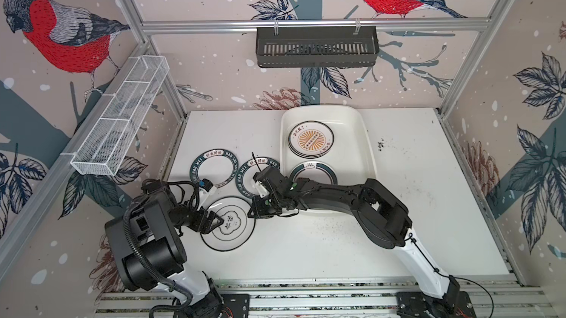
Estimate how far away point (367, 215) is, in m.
0.56
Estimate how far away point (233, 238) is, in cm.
87.2
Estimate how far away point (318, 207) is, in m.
0.68
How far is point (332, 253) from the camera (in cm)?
84.7
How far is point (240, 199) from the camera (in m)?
0.95
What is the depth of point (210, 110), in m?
1.26
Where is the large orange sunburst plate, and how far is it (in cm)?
(308, 139), 110.3 cm
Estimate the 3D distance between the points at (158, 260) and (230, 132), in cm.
76.1
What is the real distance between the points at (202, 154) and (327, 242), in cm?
57.3
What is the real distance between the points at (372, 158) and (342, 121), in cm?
26.5
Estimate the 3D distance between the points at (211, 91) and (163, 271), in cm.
85.9
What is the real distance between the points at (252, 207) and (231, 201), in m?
0.09
